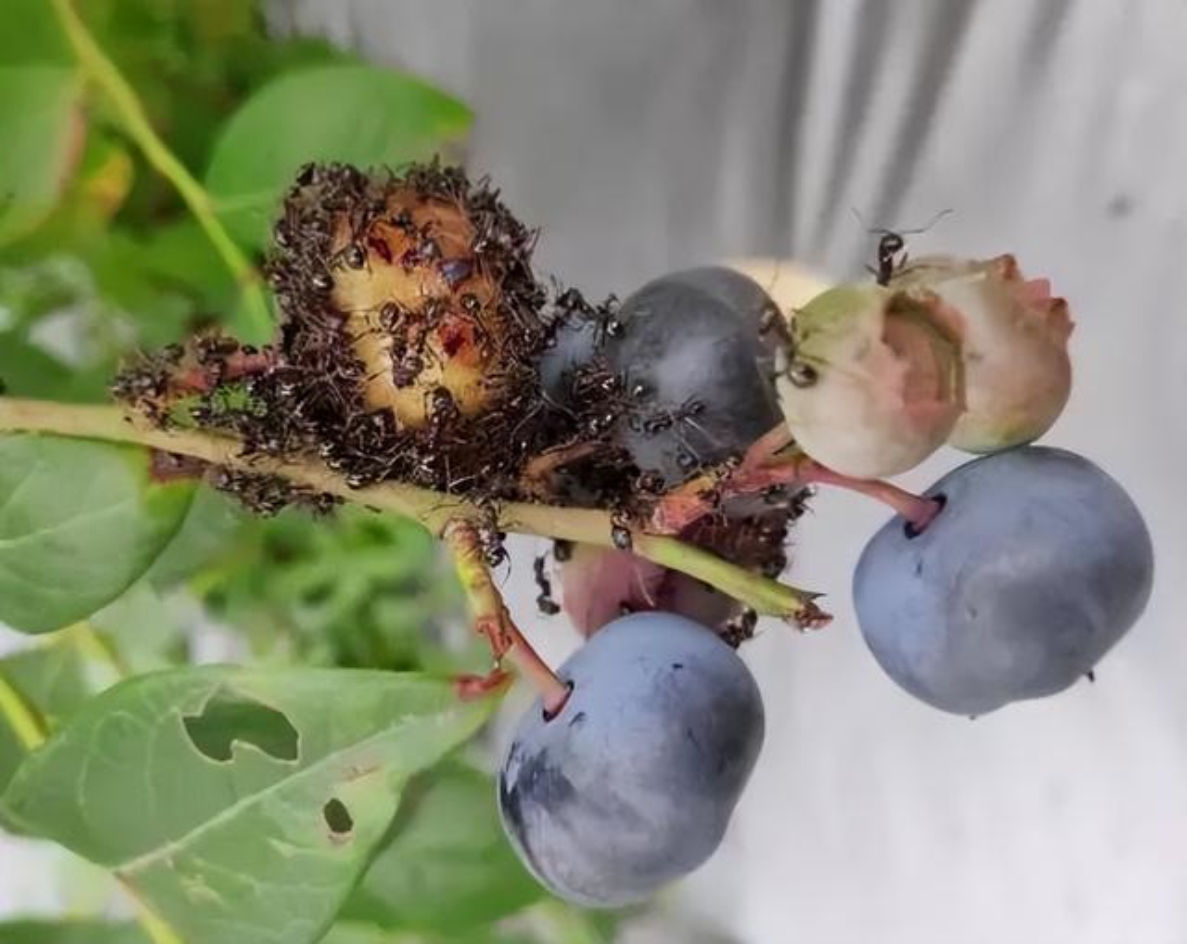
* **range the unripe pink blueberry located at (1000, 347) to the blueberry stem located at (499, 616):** 2.9 cm.
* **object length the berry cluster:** 5.4 cm.
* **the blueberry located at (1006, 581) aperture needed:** 1.5 cm.
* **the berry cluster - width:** 3.4 cm.
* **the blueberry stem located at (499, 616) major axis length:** 1.1 cm.
